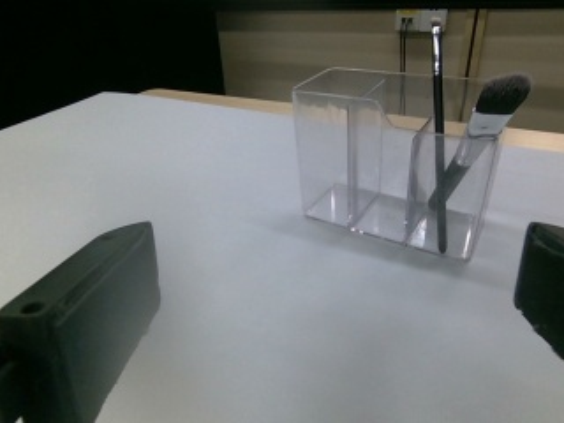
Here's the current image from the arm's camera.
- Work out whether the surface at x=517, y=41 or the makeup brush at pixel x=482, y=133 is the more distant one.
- The surface at x=517, y=41
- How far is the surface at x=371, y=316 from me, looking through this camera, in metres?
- About 0.214 m
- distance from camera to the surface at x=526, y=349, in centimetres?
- About 18.5 cm
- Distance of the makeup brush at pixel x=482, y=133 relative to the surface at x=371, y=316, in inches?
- About 4.6 in
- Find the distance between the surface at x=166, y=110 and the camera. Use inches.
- About 21.8 in
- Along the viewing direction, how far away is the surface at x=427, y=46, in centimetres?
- About 134.1 cm
